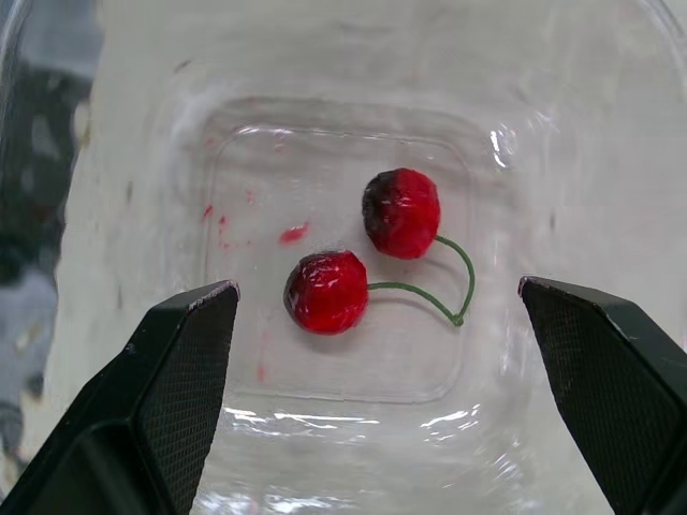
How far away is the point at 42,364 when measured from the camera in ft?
0.508

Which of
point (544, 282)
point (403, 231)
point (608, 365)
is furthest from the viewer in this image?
point (403, 231)

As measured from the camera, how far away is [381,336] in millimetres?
160

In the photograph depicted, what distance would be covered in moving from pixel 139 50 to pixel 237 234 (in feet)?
0.256

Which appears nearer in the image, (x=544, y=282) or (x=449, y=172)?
(x=544, y=282)

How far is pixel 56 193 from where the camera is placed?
155 millimetres

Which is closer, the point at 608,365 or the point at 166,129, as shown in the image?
the point at 608,365

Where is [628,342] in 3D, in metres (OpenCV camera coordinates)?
(0.045, 0.013, 0.066)

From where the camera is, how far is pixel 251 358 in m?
0.157

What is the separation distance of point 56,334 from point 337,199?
0.117 metres

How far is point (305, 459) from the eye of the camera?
156 mm

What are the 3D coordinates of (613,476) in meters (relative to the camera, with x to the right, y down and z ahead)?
(0.045, 0.036, 0.069)

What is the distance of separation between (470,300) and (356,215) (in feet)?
0.180

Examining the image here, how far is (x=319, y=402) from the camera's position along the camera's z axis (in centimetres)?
15.8

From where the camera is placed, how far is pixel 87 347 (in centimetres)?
15.5

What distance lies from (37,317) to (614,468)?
18.2 centimetres

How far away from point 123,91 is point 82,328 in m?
0.090

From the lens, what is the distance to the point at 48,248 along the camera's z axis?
0.155 m

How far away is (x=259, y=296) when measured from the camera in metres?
0.158

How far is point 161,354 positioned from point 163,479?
18 mm

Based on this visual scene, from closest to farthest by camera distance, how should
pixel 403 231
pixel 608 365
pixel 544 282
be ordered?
pixel 608 365
pixel 544 282
pixel 403 231

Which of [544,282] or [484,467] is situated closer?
[544,282]

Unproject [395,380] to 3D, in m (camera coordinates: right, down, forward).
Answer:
(0.019, 0.046, 0.160)
